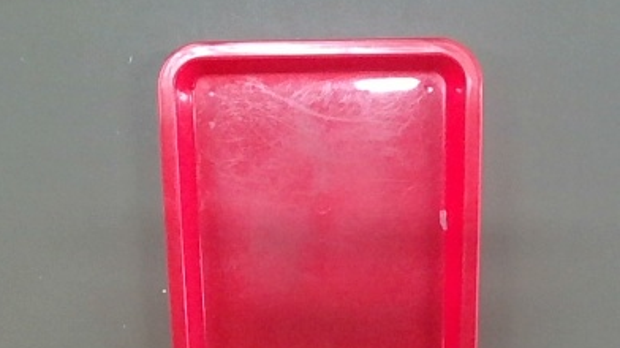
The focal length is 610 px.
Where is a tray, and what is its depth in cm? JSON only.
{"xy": [321, 162], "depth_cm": 53.9}
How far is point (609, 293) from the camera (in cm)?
55.9
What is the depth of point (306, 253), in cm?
55.1
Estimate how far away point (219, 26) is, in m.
0.52
